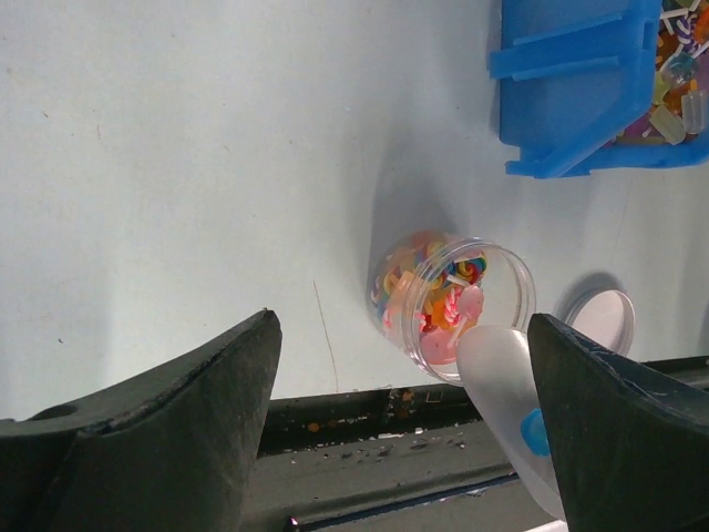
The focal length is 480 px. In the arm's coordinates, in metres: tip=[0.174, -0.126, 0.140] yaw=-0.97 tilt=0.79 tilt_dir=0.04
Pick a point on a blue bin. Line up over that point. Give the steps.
Blue bin: pixel (573, 61)
Spot straight below the gripper: (287, 247)
Error right in the image ≈ 0.129 m
Error up in the image ≈ 0.096 m
Image right, in the arm's axes = (cos(yaw), sin(yaw)) = (cos(-0.97), sin(-0.97)) = (0.565, -0.825)
Image up, in the arm's axes = (-sin(yaw), cos(yaw)) = (0.825, 0.565)
Move = error right · image right + error up · image up = 0.129 · (0.565, -0.825) + 0.096 · (0.825, 0.565) = (0.152, -0.052) m
Target = tip + move = (0.174, -0.126) + (0.152, -0.052) = (0.326, -0.178) m
Length of the move = √(0.152² + (-0.052)²) = 0.161 m
Lined up before moving (within 0.02 m)? 0.161 ≥ 0.02, so no
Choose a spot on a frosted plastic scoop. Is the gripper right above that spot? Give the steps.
Frosted plastic scoop: pixel (494, 370)
Spot straight below the gripper: (287, 247)
Error right in the image ≈ 0.064 m
Error up in the image ≈ -0.044 m
Image right, in the arm's axes = (cos(yaw), sin(yaw)) = (cos(-0.97), sin(-0.97)) = (0.565, -0.825)
Image up, in the arm's axes = (-sin(yaw), cos(yaw)) = (0.825, 0.565)
Move = error right · image right + error up · image up = 0.064 · (0.565, -0.825) + (-0.044) · (0.825, 0.565) = (0.000, -0.078) m
Target = tip + move = (0.174, -0.126) + (0.000, -0.078) = (0.174, -0.204) m
Length of the move = √(0.000² + (-0.078)²) = 0.078 m
Lined up (within 0.02 m)? 0.078 ≥ 0.02, so no
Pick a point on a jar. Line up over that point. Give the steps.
Jar: pixel (452, 283)
Spot straight below the gripper: (287, 247)
Error right in the image ≈ 0.090 m
Error up in the image ≈ -0.025 m
Image right, in the arm's axes = (cos(yaw), sin(yaw)) = (cos(-0.97), sin(-0.97)) = (0.565, -0.825)
Image up, in the arm's axes = (-sin(yaw), cos(yaw)) = (0.825, 0.565)
Move = error right · image right + error up · image up = 0.090 · (0.565, -0.825) + (-0.025) · (0.825, 0.565) = (0.030, -0.088) m
Target = tip + move = (0.174, -0.126) + (0.030, -0.088) = (0.204, -0.214) m
Length of the move = √(0.030² + (-0.088)²) = 0.093 m
Lined up before moving (within 0.02 m)? 0.093 ≥ 0.02, so no
